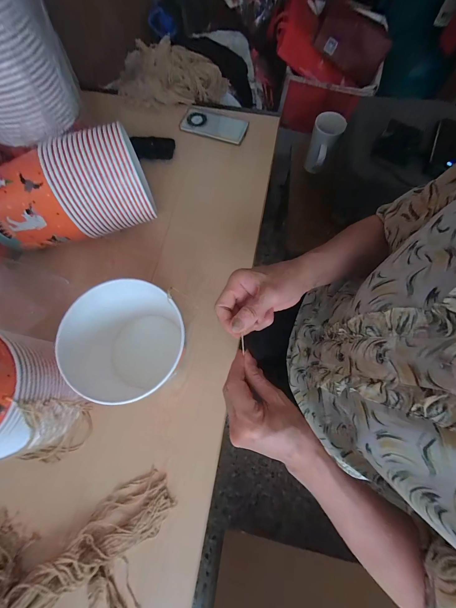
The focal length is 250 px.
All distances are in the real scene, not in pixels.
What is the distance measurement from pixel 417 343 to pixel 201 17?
139.7cm

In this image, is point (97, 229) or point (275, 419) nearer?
point (275, 419)

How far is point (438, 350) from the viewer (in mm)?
218

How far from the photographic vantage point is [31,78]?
0.353 m

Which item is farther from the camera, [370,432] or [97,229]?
[97,229]

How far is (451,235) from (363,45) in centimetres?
128.2

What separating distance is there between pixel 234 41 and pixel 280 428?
1222 mm

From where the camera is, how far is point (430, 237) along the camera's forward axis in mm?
257

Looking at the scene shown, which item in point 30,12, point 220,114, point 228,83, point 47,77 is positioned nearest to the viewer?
point 30,12

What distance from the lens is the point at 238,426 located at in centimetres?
25.9

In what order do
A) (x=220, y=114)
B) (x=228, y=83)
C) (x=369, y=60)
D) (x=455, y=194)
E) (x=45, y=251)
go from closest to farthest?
(x=455, y=194)
(x=45, y=251)
(x=220, y=114)
(x=228, y=83)
(x=369, y=60)

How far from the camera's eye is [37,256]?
449 millimetres

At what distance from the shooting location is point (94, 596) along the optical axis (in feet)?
1.093

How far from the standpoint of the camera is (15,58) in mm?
330

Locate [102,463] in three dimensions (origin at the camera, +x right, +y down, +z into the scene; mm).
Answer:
(-220, 281, 432)

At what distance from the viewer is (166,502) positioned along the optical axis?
37.4 cm

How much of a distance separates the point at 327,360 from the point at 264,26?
1.303m

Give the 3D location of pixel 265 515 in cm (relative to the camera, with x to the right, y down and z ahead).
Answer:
(14.0, 78.3, 91.2)

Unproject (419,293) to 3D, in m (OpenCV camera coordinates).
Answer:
(0.192, -0.010, 0.246)

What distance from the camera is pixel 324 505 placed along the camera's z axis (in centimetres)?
28.4

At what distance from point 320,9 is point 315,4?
0.116 ft

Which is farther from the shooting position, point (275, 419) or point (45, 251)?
point (45, 251)

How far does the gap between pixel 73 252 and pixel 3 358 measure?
247mm
